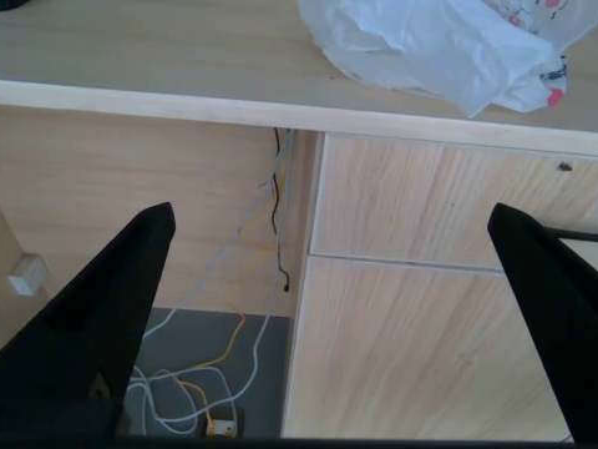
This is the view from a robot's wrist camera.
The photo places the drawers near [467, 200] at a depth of thirty-three centimetres.
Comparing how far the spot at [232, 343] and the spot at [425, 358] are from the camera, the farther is the spot at [232, 343].
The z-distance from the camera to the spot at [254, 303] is one hundred twenty-four centimetres.
